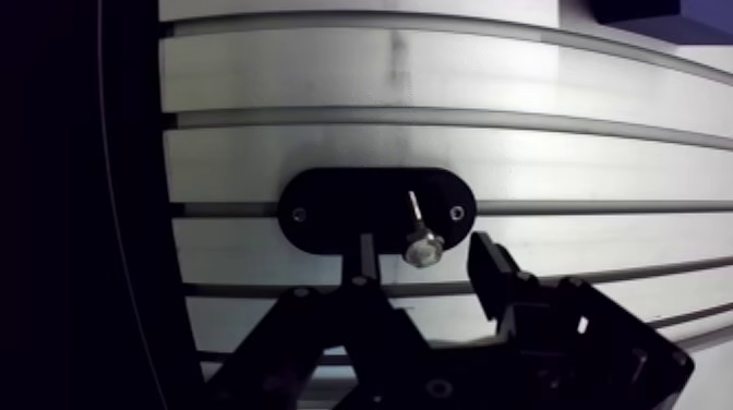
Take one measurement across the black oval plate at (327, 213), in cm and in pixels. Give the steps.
True size ≈ 10.5 cm
Edges: (276, 210), (476, 210)
Size in pixels = 476 - 276 = 200 px
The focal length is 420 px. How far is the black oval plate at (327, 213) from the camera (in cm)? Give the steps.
Distance from the camera = focal length * true size / size in pixels = 420 * 10.5 / 200 = 22.1 cm
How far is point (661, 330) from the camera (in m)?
0.268
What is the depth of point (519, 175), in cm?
22.2
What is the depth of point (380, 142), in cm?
21.5
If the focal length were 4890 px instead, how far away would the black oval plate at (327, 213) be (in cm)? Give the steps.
Distance from the camera = focal length * true size / size in pixels = 4890 * 10.5 / 200 = 256.7 cm
